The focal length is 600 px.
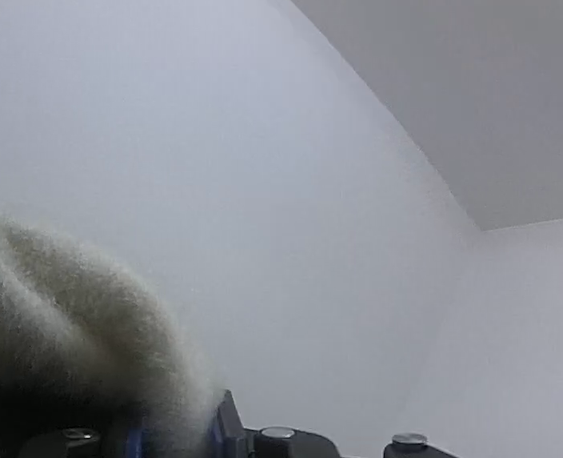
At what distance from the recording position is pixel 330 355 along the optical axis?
5.541 feet

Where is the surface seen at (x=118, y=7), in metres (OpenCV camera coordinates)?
(-0.422, -0.602, 1.469)

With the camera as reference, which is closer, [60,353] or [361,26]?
[60,353]

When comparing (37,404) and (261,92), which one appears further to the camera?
(261,92)

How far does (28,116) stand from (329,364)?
1.069 m

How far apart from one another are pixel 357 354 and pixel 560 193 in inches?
33.19

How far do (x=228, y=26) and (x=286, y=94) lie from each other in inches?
10.40

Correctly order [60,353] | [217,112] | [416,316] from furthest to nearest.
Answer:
[416,316] → [217,112] → [60,353]

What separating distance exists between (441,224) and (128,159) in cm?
111.8

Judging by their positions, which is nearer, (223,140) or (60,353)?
(60,353)

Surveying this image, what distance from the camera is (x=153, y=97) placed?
1493 millimetres

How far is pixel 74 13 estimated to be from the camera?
1.401 meters

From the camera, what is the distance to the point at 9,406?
0.112 metres

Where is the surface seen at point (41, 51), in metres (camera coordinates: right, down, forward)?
(-0.586, -0.451, 1.341)

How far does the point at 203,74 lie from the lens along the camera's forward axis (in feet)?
5.188

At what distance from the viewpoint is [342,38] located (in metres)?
1.792

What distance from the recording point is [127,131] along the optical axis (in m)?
1.440

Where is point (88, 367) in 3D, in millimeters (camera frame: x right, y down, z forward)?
(-39, 28, 113)

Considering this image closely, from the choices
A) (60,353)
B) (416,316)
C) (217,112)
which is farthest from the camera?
(416,316)

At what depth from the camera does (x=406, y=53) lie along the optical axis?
1712 millimetres

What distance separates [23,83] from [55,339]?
54.31 inches

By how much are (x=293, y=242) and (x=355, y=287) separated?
0.838ft

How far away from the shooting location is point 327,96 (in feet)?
5.944
